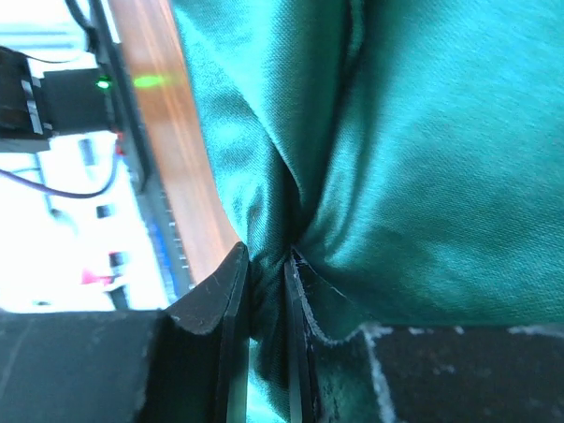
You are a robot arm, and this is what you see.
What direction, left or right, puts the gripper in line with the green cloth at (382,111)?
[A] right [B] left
A

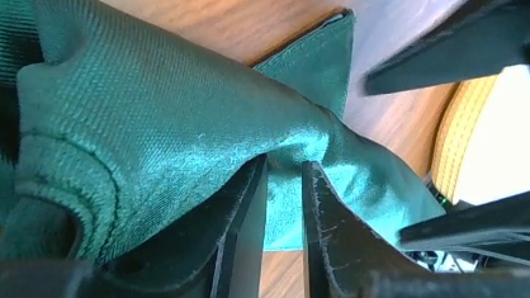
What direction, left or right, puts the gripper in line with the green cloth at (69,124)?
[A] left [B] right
A

